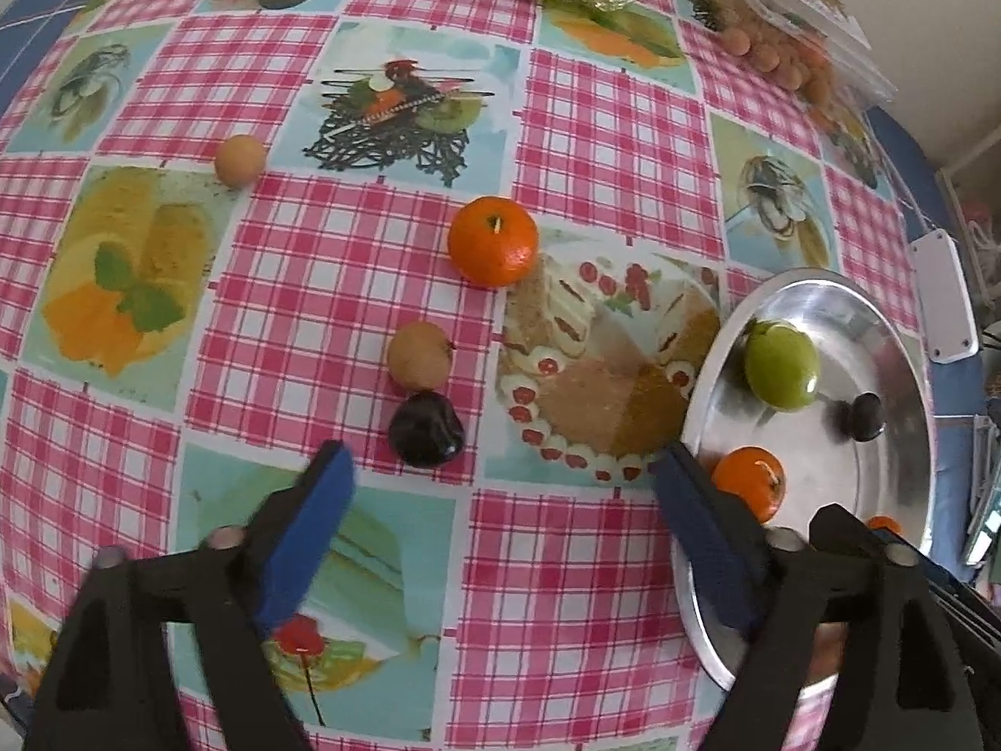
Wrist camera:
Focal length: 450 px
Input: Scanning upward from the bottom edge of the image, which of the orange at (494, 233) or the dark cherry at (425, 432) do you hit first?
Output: the dark cherry
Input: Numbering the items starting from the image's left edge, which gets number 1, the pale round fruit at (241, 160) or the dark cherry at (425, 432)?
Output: the pale round fruit
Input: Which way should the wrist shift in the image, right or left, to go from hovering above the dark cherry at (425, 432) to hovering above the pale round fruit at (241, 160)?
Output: left
